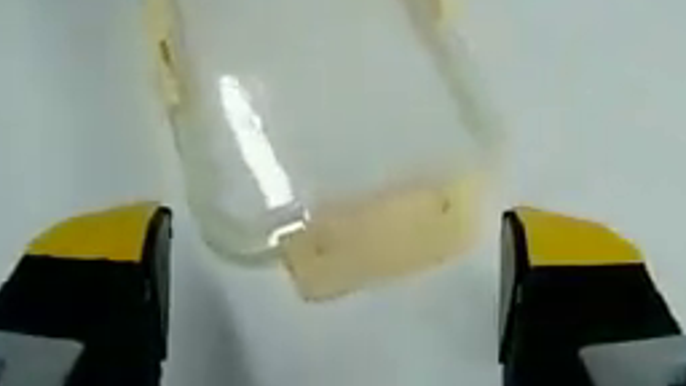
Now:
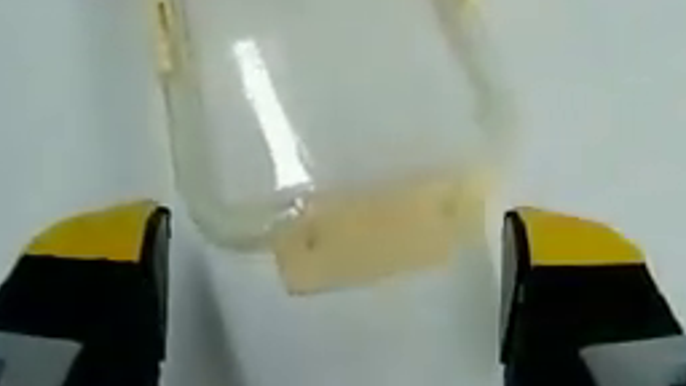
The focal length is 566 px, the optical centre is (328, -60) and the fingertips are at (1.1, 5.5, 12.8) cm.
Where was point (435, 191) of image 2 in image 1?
[433, 195]
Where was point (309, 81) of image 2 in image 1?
[304, 105]
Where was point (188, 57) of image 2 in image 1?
[194, 90]
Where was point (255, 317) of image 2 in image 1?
[266, 325]
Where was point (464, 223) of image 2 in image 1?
[464, 224]
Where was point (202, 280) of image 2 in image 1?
[213, 292]
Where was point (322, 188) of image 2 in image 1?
[326, 199]
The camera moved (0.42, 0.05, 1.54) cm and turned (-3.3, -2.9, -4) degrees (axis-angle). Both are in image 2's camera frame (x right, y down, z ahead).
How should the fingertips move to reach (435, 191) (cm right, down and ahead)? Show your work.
Same point in image 1: (433, 195)
Lens distortion: too large to triangulate
Depth ≈ 16.4 cm
Right of the camera ≈ 3.4 cm
Down from the camera ≈ 7.9 cm
From the fingertips = (right, down, depth) - fingertips = (3.4, 7.9, 16.4) - (1.1, 5.5, 12.8) = (2.3, 2.4, 3.6) cm
Between the fingers? no
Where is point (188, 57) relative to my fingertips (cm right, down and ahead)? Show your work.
Same point in image 1: (194, 90)
Lens distortion: too large to triangulate
Depth ≈ 19.4 cm
Right of the camera ≈ -5.0 cm
Down from the camera ≈ 4.2 cm
From the fingertips = (right, down, depth) - fingertips = (-5.0, 4.2, 19.4) - (1.1, 5.5, 12.8) = (-6.1, -1.3, 6.6) cm
Between the fingers? no
